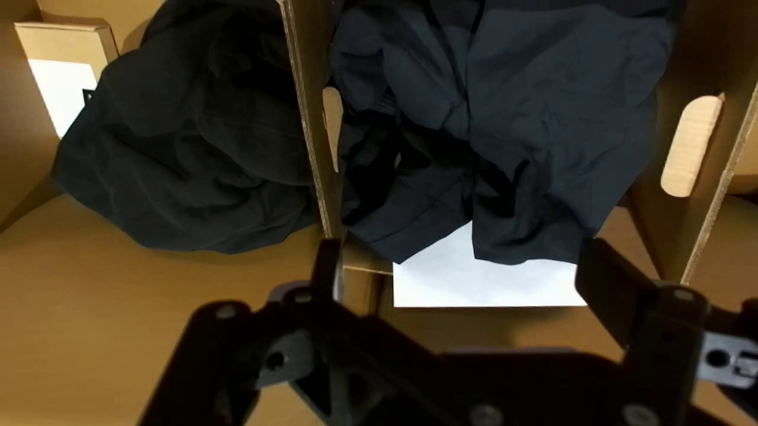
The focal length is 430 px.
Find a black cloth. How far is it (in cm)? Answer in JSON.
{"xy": [495, 87], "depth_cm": 39.8}
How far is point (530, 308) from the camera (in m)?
0.516
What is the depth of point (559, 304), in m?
0.495
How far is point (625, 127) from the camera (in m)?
0.399
